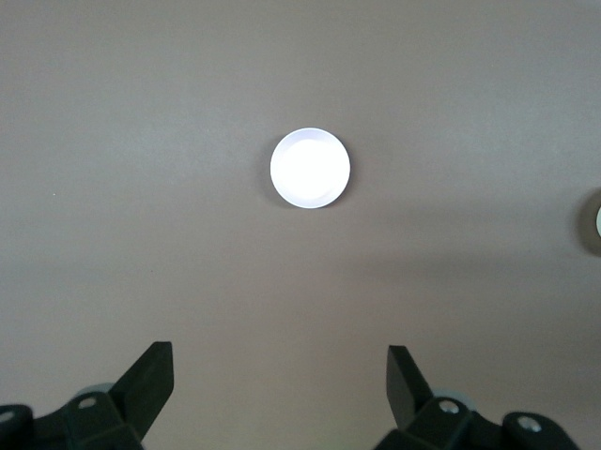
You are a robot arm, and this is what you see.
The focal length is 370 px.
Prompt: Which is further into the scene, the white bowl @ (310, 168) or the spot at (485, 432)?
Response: Ranking the white bowl @ (310, 168) and the spot at (485, 432) by depth, the farther comes out as the white bowl @ (310, 168).

